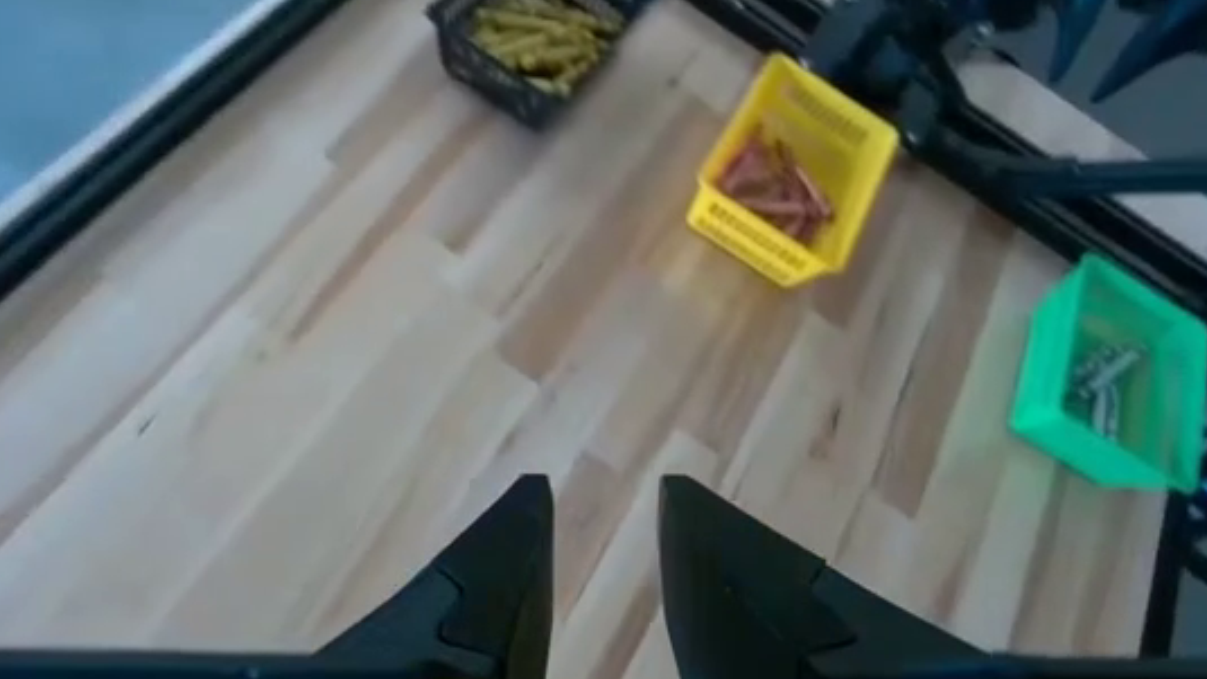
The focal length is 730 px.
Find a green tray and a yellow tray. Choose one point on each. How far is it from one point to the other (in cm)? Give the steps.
Green tray: at (1111, 380), depth ≈ 57.0 cm
Yellow tray: at (786, 172), depth ≈ 56.2 cm
Gap across the image ≈ 30.5 cm
Depth gap = 57.0 - 56.2 = 0.8 cm
Total distance = √(gap across the image² + depth gap²) = √(30.5² + 0.8²) = 30.5 cm
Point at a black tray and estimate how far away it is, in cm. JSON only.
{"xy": [524, 30], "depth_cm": 53.9}
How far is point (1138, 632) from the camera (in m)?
0.507
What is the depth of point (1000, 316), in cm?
58.1
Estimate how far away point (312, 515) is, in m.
0.404
